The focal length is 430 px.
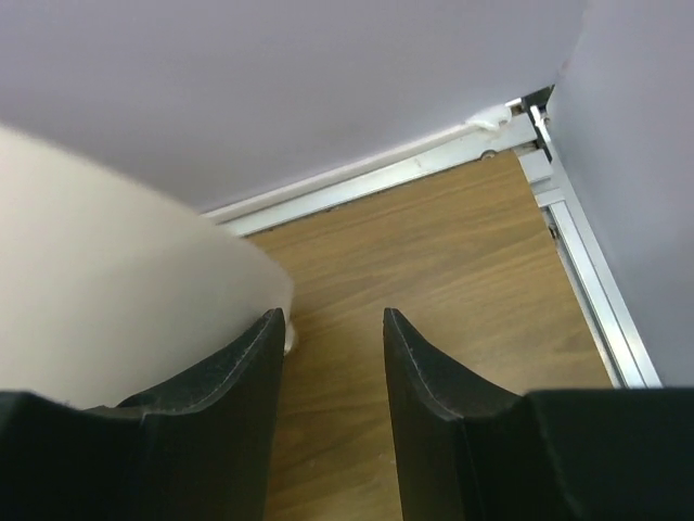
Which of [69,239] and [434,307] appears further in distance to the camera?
[434,307]

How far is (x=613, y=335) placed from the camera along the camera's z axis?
0.815 ft

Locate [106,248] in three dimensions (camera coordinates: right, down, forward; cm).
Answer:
(-5.9, -0.4, 10.2)

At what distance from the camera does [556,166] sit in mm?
287

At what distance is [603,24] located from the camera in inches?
8.12

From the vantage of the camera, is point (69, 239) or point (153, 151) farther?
point (153, 151)

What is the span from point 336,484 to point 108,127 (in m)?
0.232

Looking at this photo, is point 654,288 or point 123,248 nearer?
point 123,248

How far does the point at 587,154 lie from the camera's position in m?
0.256

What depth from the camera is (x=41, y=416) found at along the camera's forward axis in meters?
0.039

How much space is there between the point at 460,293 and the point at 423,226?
4.9 centimetres

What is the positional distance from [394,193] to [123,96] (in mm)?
164

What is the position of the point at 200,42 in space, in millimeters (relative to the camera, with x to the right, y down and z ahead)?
(-65, -95, 183)

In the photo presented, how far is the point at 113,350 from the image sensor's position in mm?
111

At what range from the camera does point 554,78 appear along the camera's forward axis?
27.4 centimetres

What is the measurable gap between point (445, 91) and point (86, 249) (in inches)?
8.81

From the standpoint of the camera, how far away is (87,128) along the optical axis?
21.3 centimetres
